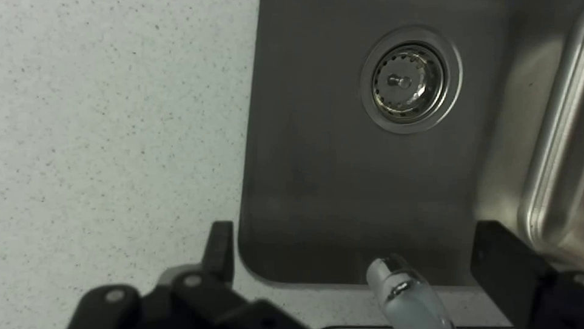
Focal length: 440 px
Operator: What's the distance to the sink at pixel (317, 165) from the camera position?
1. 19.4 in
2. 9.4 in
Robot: 1.
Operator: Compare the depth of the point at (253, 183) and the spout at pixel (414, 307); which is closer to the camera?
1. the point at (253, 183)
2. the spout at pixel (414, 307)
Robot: 2.
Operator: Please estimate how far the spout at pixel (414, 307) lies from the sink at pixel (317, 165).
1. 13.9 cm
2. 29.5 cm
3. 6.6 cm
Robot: 2.
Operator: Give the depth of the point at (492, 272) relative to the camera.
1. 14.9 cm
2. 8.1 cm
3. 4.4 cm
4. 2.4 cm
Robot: 1.
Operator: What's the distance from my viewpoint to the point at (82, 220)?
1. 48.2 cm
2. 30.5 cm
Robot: 2.
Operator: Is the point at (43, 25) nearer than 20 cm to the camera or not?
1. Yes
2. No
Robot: 2.
